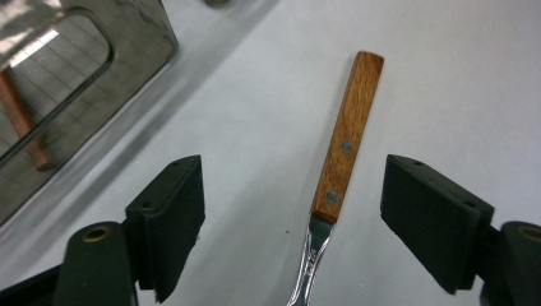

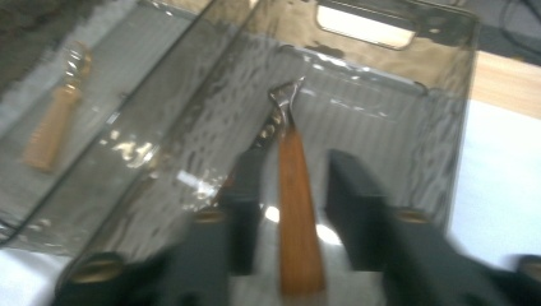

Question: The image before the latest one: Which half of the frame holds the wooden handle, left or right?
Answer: Right

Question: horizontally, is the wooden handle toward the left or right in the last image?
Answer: Left

